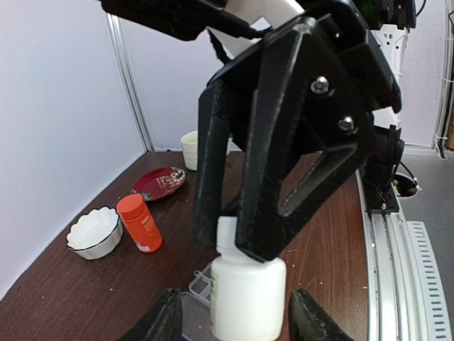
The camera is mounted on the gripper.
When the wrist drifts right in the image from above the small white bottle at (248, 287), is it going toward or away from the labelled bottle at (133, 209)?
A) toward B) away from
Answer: B
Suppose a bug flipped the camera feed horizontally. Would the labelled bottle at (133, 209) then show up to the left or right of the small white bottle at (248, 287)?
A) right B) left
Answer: A
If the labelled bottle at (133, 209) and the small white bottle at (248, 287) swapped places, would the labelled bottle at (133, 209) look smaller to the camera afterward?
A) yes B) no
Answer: B
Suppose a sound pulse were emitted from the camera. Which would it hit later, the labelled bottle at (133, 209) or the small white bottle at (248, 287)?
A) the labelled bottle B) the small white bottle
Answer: A
